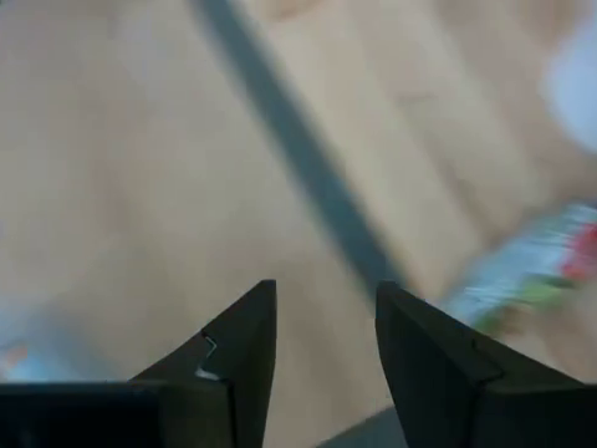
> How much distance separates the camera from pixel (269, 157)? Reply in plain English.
The camera sees pixel (269, 157) at a depth of 25.7 cm.
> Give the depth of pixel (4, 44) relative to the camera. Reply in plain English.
The camera sees pixel (4, 44) at a depth of 28.0 cm.
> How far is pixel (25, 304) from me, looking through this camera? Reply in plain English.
Pixel (25, 304) lies at roughly 26.1 cm from the camera.
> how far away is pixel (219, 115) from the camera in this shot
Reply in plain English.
As far as I can tell, pixel (219, 115) is 26.2 cm from the camera.
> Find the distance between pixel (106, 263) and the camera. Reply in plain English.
Looking through the camera, pixel (106, 263) is about 25.9 cm away.
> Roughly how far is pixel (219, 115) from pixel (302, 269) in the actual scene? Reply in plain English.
The distance separating pixel (219, 115) and pixel (302, 269) is roughly 11.4 cm.
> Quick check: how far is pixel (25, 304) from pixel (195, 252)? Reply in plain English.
In the real scene, pixel (25, 304) and pixel (195, 252) are separated by 12.2 cm, point to point.
